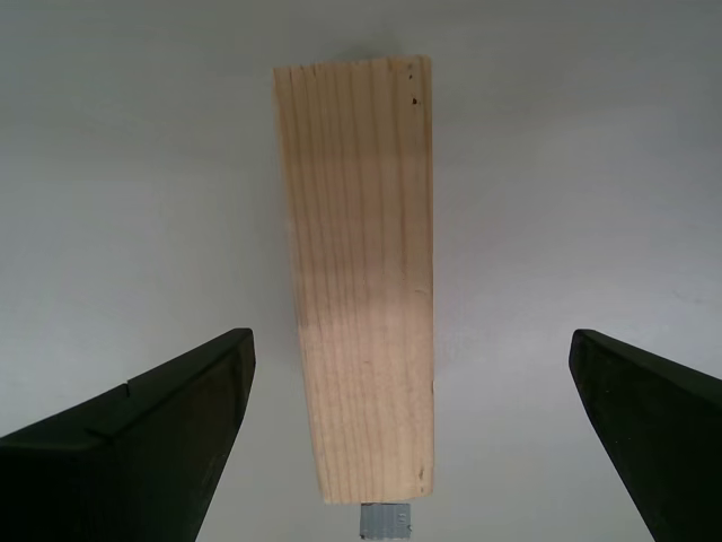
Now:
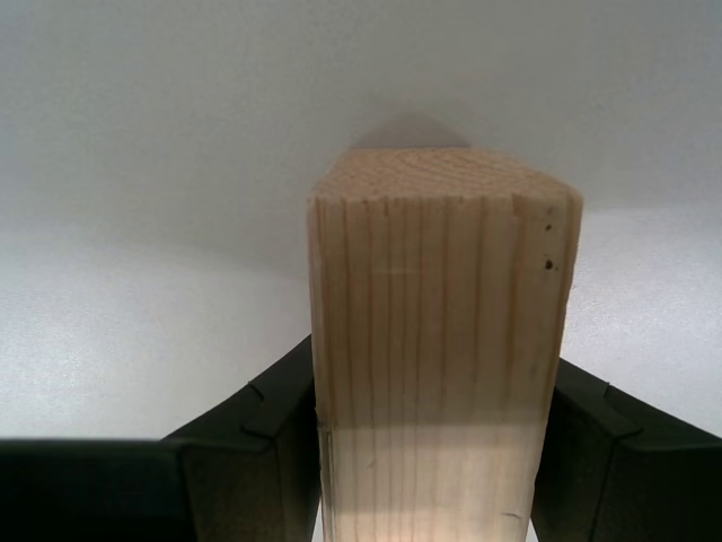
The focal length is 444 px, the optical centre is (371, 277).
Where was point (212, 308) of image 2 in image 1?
[221, 213]
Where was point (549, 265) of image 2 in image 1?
[415, 102]
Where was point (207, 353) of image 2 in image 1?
[218, 251]
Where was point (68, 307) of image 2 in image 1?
[114, 216]
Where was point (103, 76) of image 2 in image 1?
[141, 34]
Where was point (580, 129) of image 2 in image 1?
[490, 60]
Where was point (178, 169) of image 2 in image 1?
[195, 102]
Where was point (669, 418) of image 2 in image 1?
on the gripper
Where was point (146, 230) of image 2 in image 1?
[172, 151]
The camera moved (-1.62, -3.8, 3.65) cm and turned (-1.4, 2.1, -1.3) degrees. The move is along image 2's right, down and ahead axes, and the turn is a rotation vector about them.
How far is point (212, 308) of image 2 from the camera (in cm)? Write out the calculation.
Same point in image 1: (221, 213)
Lens distortion: small
Without the rotation = (221, 213) rotated by (1.4, -2.1, 1.3) degrees = (204, 197)
Parallax in y = 197 - 308 = -111 px
Pixels from centre = 197 - 277 = -80 px
Depth = (focal length * move down - pixels from centre * move ahead) / parallax = (444 * (-3.8) - (-80) * 3.65) / (-111) = (-1687.2 - (-292)) / (-111) = -1395.2 / (-111) = 12.6 cm
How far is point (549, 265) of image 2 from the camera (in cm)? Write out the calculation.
Same point in image 1: (415, 102)
Lens distortion: small
Without the rotation = (415, 102) rotated by (1.4, -2.1, 1.3) degrees = (403, 91)
Parallax in y = 91 - 265 = -174 px
Pixels from centre = 91 - 277 = -186 px
Depth = (focal length * move down - pixels from centre * move ahead) / parallax = (444 * (-3.8) - (-186) * 3.65) / (-174) = (-1687.2 - (-678.9)) / (-174) = -1008.3 / (-174) = 5.8 cm
